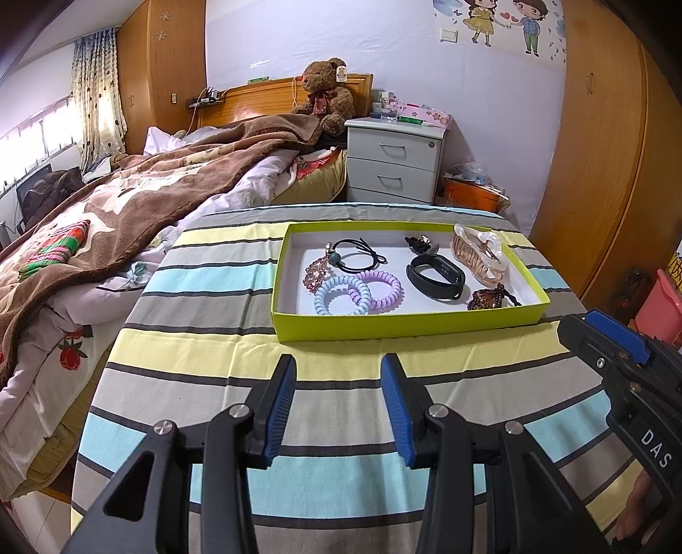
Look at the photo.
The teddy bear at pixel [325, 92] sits 38.6 inches from the camera.
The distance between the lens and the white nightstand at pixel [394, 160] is 37.0 inches.
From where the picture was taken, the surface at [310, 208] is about 15.9 inches away.
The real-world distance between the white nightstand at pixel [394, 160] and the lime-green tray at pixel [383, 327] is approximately 37.1 inches.
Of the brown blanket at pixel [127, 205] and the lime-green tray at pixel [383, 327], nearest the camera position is the lime-green tray.
